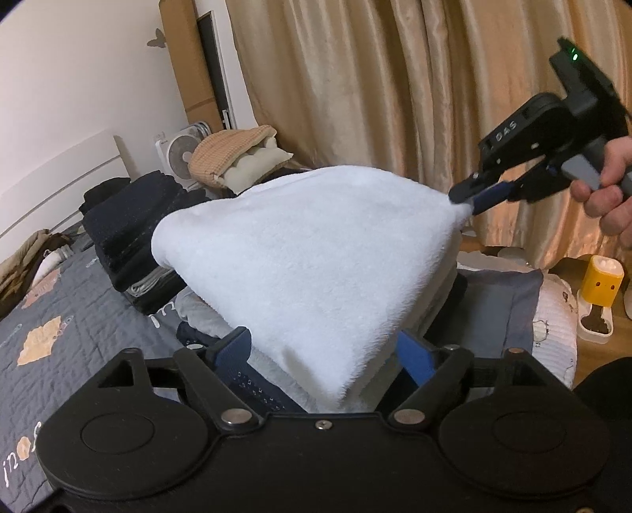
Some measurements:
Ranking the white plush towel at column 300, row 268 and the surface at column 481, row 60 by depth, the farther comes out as the surface at column 481, row 60.
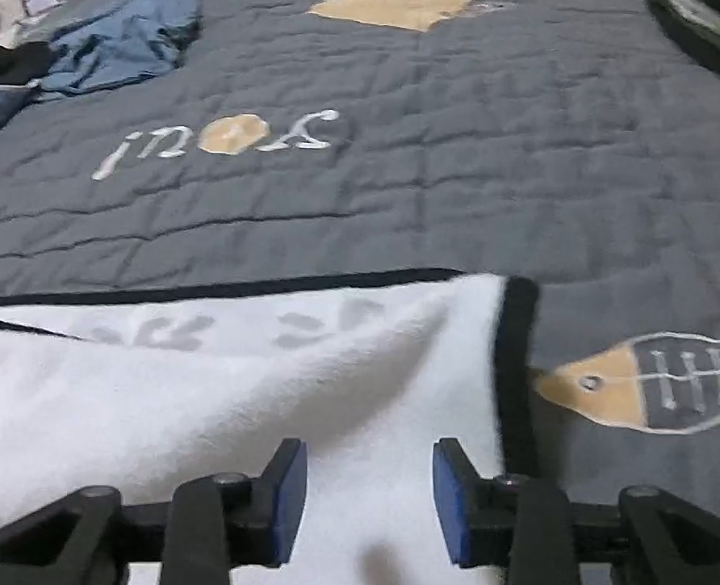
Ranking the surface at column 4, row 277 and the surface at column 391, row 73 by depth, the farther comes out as the surface at column 391, row 73.
